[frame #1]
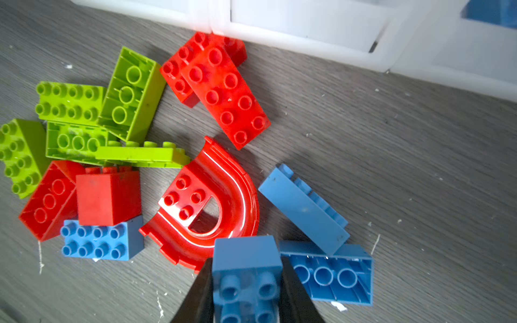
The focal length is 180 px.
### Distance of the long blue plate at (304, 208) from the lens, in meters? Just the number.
0.120

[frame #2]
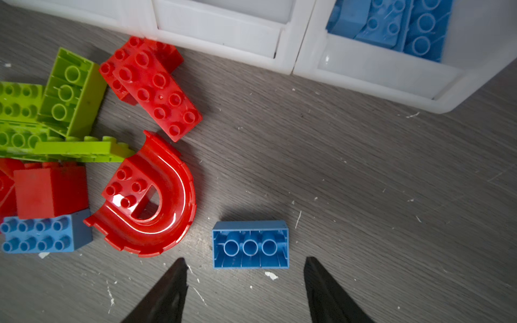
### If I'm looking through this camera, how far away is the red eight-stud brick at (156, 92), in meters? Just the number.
0.140

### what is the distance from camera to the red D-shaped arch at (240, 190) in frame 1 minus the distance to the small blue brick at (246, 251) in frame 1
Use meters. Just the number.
0.060

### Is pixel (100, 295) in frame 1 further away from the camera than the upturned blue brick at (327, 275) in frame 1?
yes

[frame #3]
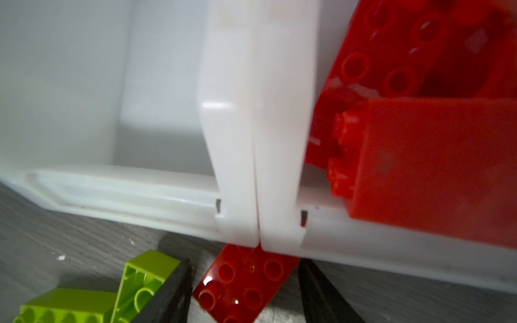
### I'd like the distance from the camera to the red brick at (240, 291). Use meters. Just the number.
0.087

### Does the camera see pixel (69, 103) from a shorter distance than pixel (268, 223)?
no

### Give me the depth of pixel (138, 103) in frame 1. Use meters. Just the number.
0.151

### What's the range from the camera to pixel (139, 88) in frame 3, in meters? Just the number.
0.127

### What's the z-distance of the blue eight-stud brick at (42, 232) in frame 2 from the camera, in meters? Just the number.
0.160

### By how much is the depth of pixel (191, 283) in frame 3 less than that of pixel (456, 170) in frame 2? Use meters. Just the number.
0.088

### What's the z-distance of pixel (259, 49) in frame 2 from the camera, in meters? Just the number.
0.130

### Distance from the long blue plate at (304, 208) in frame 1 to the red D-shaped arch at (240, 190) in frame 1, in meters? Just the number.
0.049

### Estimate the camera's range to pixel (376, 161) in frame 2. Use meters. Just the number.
0.165

